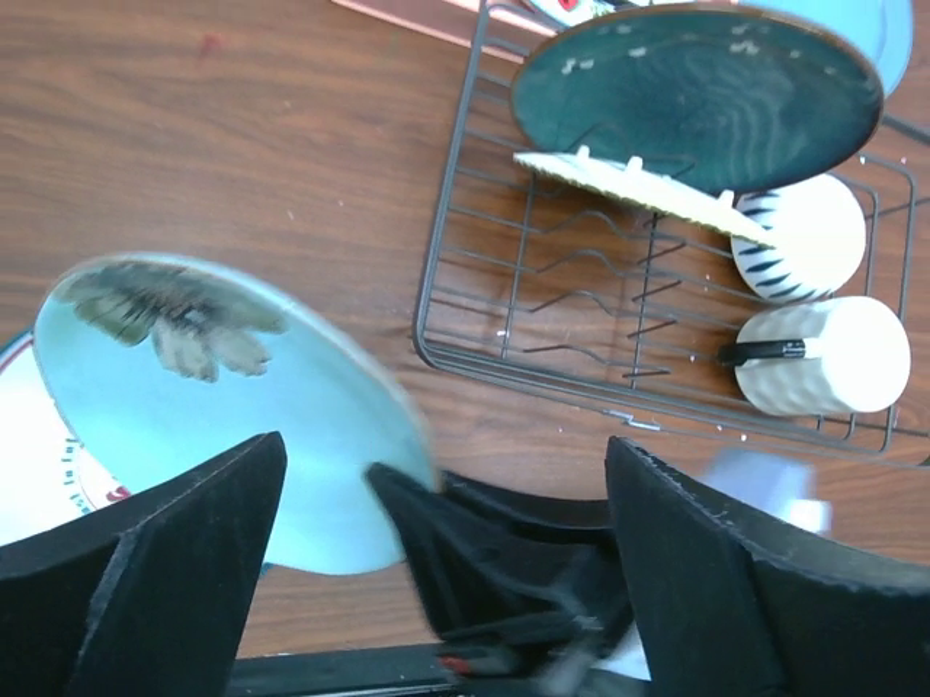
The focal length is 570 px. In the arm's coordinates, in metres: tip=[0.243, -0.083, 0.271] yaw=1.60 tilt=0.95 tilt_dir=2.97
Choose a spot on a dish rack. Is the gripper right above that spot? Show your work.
Dish rack: pixel (567, 296)
Where the gripper would land: (392, 430)
Error right in the picture ≈ 0.163 m
Error up in the picture ≈ 0.094 m
Picture right, in the arm's axes = (cos(yaw), sin(yaw)) = (cos(1.60), sin(1.60)) = (-0.029, 1.000)
Picture up, in the arm's axes = (-sin(yaw), cos(yaw)) = (-1.000, -0.029)
Move = error right * picture right + error up * picture up = 0.163 * (-0.029, 1.000) + 0.094 * (-1.000, -0.029) = (-0.099, 0.160) m
Goal = tip + move = (0.243, -0.083) + (-0.099, 0.160) = (0.144, 0.077) m
Length of the move = sqrt((-0.099)^2 + 0.160^2) = 0.188 m
Lined up (within 0.02 m)? 0.188 >= 0.02, so no
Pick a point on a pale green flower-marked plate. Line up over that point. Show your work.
Pale green flower-marked plate: pixel (172, 359)
Where the gripper would land: (392, 430)
Error right in the picture ≈ -0.089 m
Error up in the picture ≈ 0.029 m
Picture right, in the arm's axes = (cos(yaw), sin(yaw)) = (cos(1.60), sin(1.60)) = (-0.029, 1.000)
Picture up, in the arm's axes = (-sin(yaw), cos(yaw)) = (-1.000, -0.029)
Move = error right * picture right + error up * picture up = -0.089 * (-0.029, 1.000) + 0.029 * (-1.000, -0.029) = (-0.026, -0.090) m
Goal = tip + move = (0.243, -0.083) + (-0.026, -0.090) = (0.217, -0.173) m
Length of the move = sqrt((-0.026)^2 + (-0.090)^2) = 0.094 m
Lined up already (within 0.02 m)? 0.094 >= 0.02, so no
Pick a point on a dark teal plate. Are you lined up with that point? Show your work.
Dark teal plate: pixel (734, 98)
Where the gripper would land: (392, 430)
Error right in the picture ≈ 0.195 m
Error up in the picture ≈ 0.185 m
Picture right, in the arm's axes = (cos(yaw), sin(yaw)) = (cos(1.60), sin(1.60)) = (-0.029, 1.000)
Picture up, in the arm's axes = (-sin(yaw), cos(yaw)) = (-1.000, -0.029)
Move = error right * picture right + error up * picture up = 0.195 * (-0.029, 1.000) + 0.185 * (-1.000, -0.029) = (-0.191, 0.190) m
Goal = tip + move = (0.243, -0.083) + (-0.191, 0.190) = (0.052, 0.107) m
Length of the move = sqrt((-0.191)^2 + 0.190^2) = 0.269 m
Lined up (within 0.02 m)? 0.269 >= 0.02, so no
